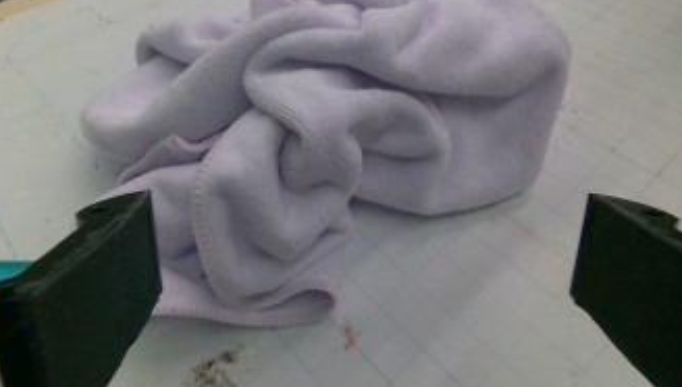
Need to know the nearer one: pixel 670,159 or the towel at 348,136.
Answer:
towel at 348,136
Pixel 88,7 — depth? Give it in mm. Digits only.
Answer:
342
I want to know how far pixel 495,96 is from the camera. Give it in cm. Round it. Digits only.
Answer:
21
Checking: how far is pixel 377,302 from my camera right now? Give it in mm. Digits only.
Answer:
195
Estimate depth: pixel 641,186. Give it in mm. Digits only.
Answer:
238
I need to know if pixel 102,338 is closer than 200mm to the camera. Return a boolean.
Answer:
true
